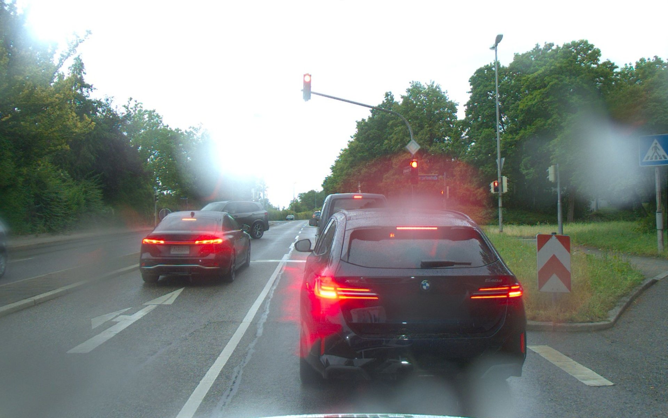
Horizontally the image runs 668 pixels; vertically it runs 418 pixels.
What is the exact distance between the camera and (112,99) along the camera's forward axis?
4216cm

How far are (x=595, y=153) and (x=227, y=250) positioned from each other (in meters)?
14.5

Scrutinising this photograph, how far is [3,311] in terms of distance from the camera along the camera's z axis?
317 inches

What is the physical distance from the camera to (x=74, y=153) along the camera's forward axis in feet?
118

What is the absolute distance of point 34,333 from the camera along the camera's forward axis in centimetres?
694

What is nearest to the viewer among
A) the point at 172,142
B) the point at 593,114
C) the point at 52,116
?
the point at 593,114

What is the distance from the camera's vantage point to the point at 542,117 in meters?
47.1

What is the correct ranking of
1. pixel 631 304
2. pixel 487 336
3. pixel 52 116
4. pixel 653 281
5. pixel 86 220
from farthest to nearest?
pixel 86 220 > pixel 52 116 > pixel 653 281 > pixel 631 304 > pixel 487 336

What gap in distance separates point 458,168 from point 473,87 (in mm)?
7295

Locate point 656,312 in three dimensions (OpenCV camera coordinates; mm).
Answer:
(4613, 1484, 8167)

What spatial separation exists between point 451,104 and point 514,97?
12.0 m

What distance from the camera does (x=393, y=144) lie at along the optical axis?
60.3 m

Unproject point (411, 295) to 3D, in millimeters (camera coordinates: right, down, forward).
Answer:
(534, 641, 4184)

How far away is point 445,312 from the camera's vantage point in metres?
4.09

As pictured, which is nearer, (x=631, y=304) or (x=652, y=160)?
(x=631, y=304)

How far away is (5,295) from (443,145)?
171ft

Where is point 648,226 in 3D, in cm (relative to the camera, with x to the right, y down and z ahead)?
(1090, 69, 1979)

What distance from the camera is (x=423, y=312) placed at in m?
4.11

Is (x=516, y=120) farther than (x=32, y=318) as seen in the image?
Yes

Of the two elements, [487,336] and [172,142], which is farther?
[172,142]

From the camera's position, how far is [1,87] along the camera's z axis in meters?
27.3

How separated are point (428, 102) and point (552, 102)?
1878 centimetres

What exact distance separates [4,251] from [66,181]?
24.5 m
